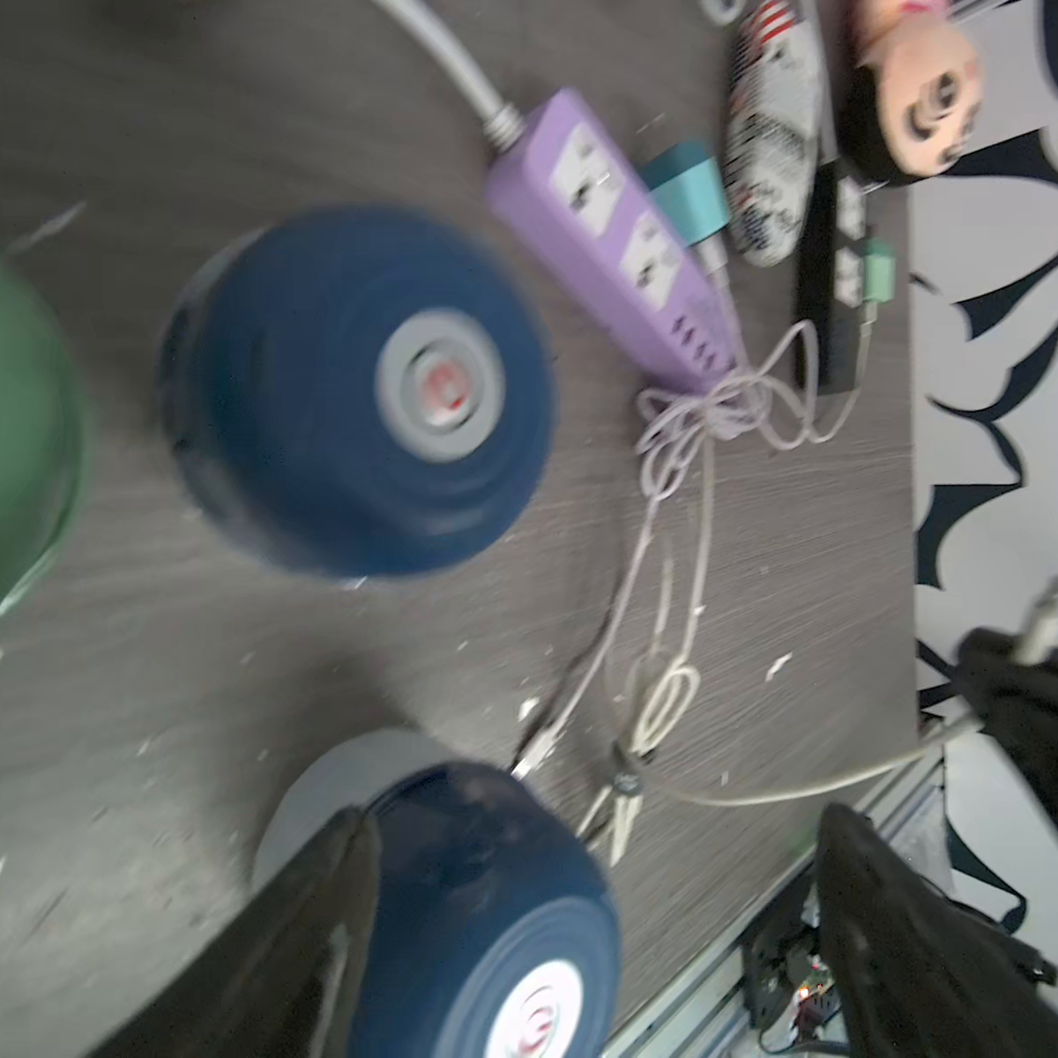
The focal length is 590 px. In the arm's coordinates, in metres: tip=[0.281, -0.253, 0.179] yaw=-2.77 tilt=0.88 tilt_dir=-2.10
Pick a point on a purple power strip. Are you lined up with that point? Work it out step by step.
Purple power strip: pixel (569, 196)
Spot straight below the gripper: (276, 671)
Error right in the image ≈ 0.106 m
Error up in the image ≈ 0.184 m
Image right, in the arm's axes = (cos(yaw), sin(yaw)) = (cos(-2.77), sin(-2.77)) = (-0.932, -0.363)
Image up, in the arm's axes = (-sin(yaw), cos(yaw)) = (0.363, -0.932)
Move = error right × image right + error up × image up = 0.106 × (-0.932, -0.363) + 0.184 × (0.363, -0.932) = (-0.032, -0.210) m
Target = tip + move = (0.281, -0.253) + (-0.032, -0.210) = (0.249, -0.463) m
Length of the move = √((-0.032)² + (-0.210)²) = 0.212 m
Lined up (within 0.02 m)? 0.212 ≥ 0.02, so no
